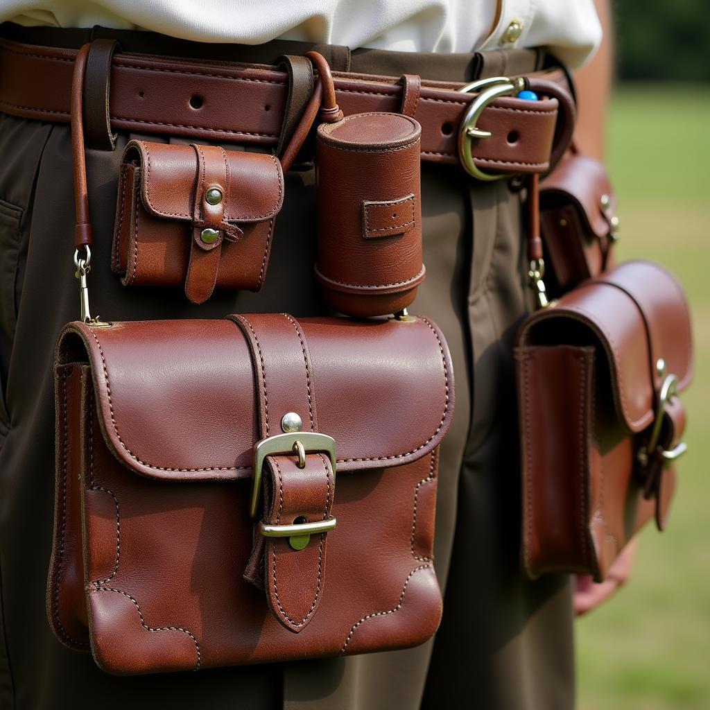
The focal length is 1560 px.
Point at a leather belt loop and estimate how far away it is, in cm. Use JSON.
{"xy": [98, 96], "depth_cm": 77.6}
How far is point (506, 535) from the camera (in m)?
0.908
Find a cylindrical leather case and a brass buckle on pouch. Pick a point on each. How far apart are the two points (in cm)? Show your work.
Cylindrical leather case: pixel (369, 213), depth ≈ 79.3 cm
Brass buckle on pouch: pixel (286, 448), depth ≈ 76.8 cm
Difference across the image ≈ 12.5 cm
Depth difference = 79.3 - 76.8 = 2.5 cm
Straight-line distance = √(difference across the image² + depth difference²) = √(12.5² + 2.5²) = 12.7 cm
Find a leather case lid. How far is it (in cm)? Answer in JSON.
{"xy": [216, 391], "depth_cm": 76.2}
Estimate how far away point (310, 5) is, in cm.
78.2
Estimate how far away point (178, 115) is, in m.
0.795
